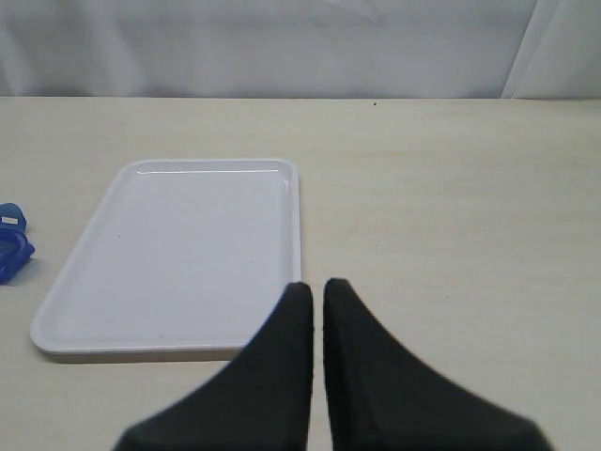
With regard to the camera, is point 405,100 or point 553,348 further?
point 405,100

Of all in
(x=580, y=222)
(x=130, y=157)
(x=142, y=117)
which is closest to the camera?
(x=580, y=222)

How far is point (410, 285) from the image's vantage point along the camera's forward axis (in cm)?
39.5

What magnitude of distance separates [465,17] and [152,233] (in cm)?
51.3

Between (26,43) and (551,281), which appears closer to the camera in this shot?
(551,281)

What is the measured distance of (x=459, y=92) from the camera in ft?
2.35

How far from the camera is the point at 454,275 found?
0.41 m

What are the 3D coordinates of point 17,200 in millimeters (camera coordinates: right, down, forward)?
(-296, -6, 491)

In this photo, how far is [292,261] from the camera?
16.04 inches

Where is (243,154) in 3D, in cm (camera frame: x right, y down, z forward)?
(-7.0, -6.5, 57.5)

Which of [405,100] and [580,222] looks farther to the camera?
[405,100]

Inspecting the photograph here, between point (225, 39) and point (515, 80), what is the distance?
43.5 centimetres

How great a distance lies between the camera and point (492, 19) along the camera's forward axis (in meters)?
0.65

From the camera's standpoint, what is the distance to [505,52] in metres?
0.68

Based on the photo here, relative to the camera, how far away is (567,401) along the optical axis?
310 millimetres

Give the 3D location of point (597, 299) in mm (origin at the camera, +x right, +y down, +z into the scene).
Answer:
(245, 76, 384)

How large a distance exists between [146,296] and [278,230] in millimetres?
136

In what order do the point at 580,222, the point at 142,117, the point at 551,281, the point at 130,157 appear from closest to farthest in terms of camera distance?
the point at 551,281 → the point at 580,222 → the point at 130,157 → the point at 142,117

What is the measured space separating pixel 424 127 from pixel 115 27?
0.45m

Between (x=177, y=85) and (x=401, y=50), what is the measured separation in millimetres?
337

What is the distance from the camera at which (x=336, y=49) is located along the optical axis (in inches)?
26.57

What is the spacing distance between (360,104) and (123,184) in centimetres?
36.9

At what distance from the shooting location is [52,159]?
56.0 cm
